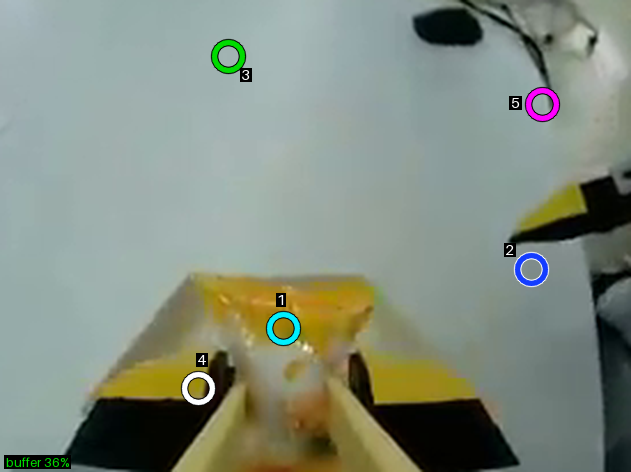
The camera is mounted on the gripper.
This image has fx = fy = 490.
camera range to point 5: 0.50 m
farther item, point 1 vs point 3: point 3
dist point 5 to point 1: 0.50 m
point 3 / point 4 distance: 0.49 m
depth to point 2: 0.36 m
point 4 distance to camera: 0.10 m
